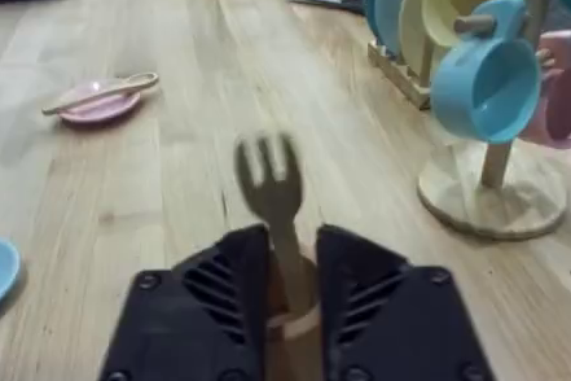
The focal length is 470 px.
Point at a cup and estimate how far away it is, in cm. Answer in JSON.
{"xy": [487, 77], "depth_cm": 25.2}
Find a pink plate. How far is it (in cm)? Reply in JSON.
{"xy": [113, 105], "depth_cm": 45.5}
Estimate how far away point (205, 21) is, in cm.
62.2
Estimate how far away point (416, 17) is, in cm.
39.2
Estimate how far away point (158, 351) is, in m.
0.12
